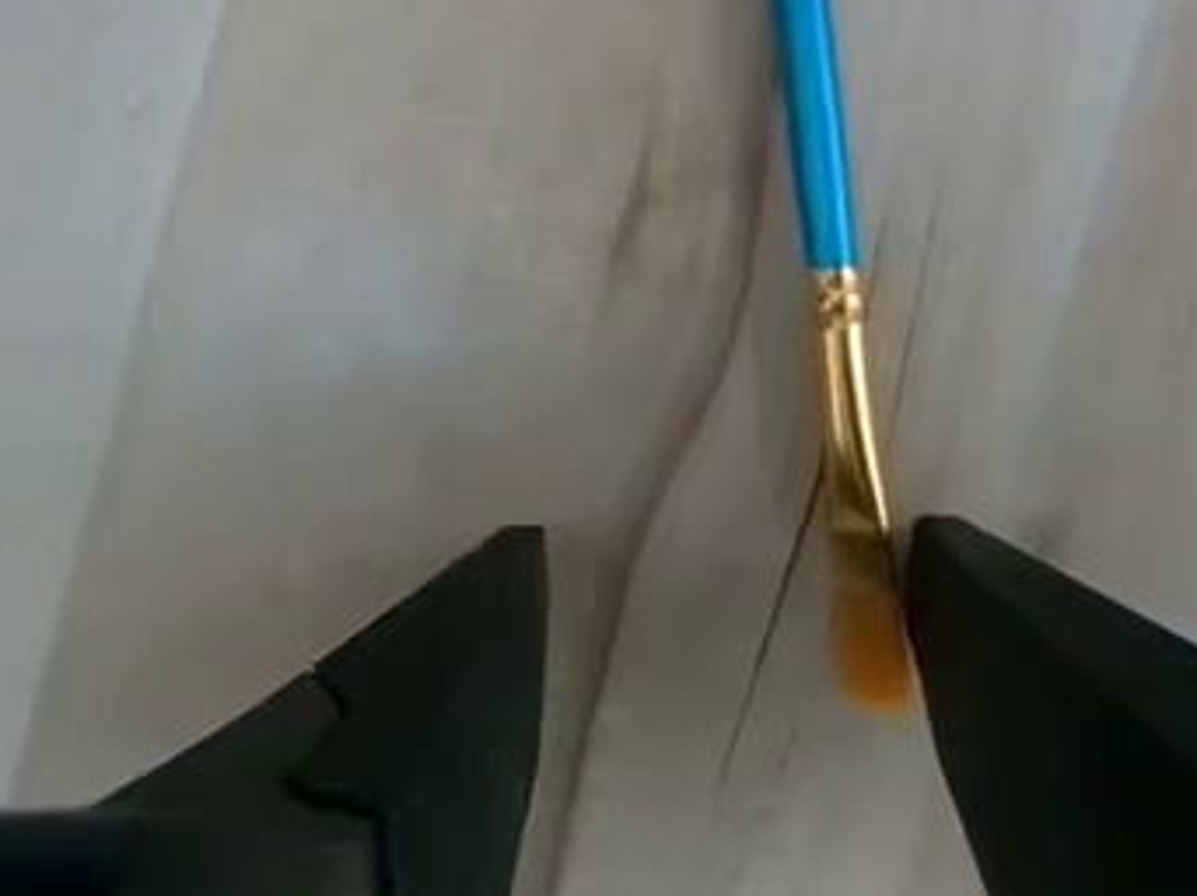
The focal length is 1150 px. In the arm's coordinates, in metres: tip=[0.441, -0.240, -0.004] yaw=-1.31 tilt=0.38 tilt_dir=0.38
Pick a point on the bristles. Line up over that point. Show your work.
Bristles: at (866, 628)
Where the gripper would land: (757, 584)
Gap right in the image ≈ 0.010 m
Gap up in the image ≈ -0.005 m
Image right, in the arm's axes = (cos(yaw), sin(yaw)) = (cos(-1.31), sin(-1.31)) = (0.258, -0.966)
Image up, in the arm's axes = (-sin(yaw), cos(yaw)) = (0.966, 0.258)
Move = gap right × image right + gap up × image up = 0.010 × (0.258, -0.966) + (-0.005) × (0.966, 0.258) = (-0.002, -0.011) m
Goal = tip + move = (0.441, -0.240) + (-0.002, -0.011) = (0.439, -0.251) m
Distance to move = √((-0.002)² + (-0.011)²) = 0.011 m
Lined up before moving (within 0.02 m)? 0.011 < 0.02, so yes
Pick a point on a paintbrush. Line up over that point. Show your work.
Paintbrush: at (799, 54)
Where the gripper would land: (757, 584)
Gap right in the image ≈ 0.004 m
Gap up in the image ≈ 0.050 m
Image right, in the arm's axes = (cos(yaw), sin(yaw)) = (cos(-1.31), sin(-1.31)) = (0.258, -0.966)
Image up, in the arm's axes = (-sin(yaw), cos(yaw)) = (0.966, 0.258)
Move = gap right × image right + gap up × image up = 0.004 × (0.258, -0.966) + 0.050 × (0.966, 0.258) = (0.049, 0.009) m
Goal = tip + move = (0.441, -0.240) + (0.049, 0.009) = (0.490, -0.231) m
Distance to move = √(0.049² + 0.009²) = 0.050 m
Lined up before moving (within 0.02 m)? 0.050 ≥ 0.02, so no
